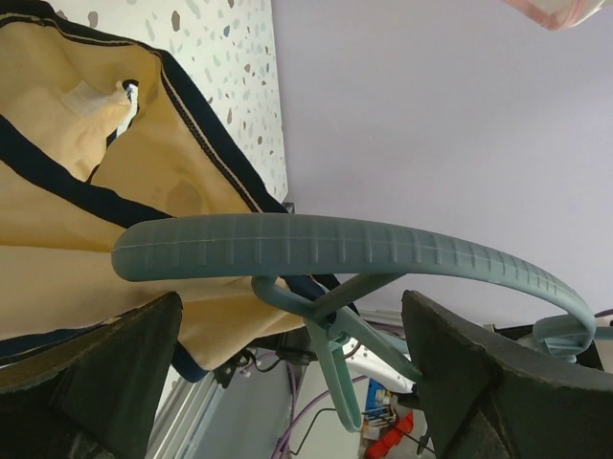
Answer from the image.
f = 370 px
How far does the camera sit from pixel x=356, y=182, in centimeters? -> 74.2 cm
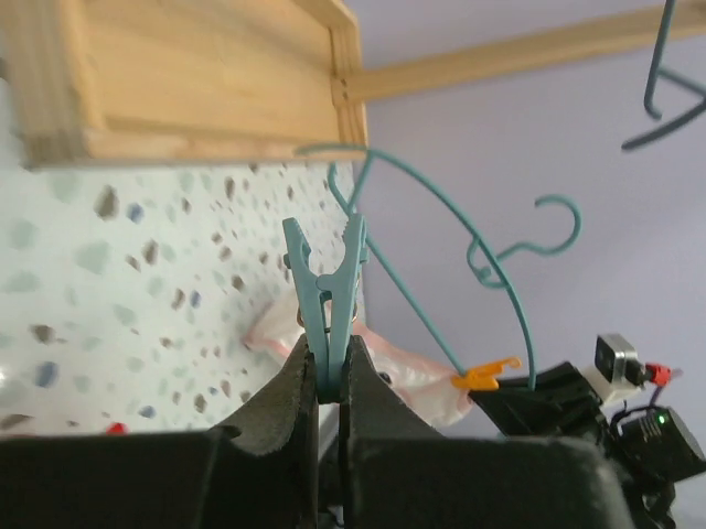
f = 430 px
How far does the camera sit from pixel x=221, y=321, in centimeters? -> 43.7 cm
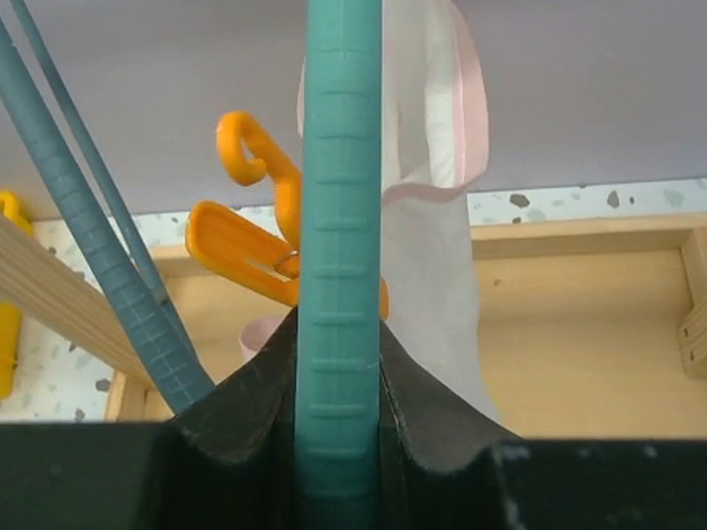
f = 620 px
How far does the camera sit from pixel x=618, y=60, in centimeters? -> 49.5 cm
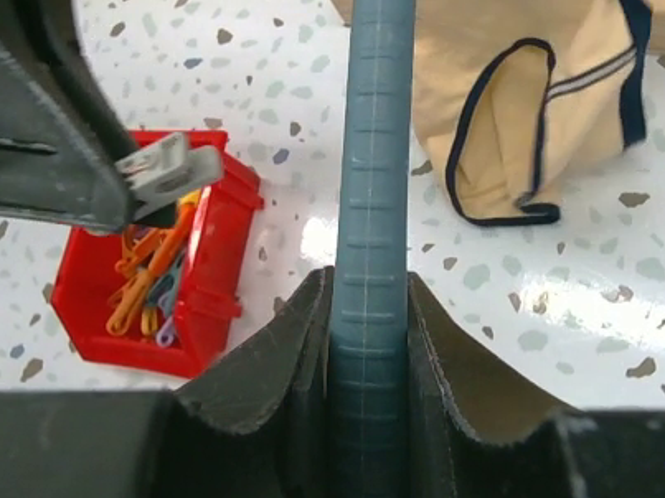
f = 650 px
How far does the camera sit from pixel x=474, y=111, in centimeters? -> 44.2 cm
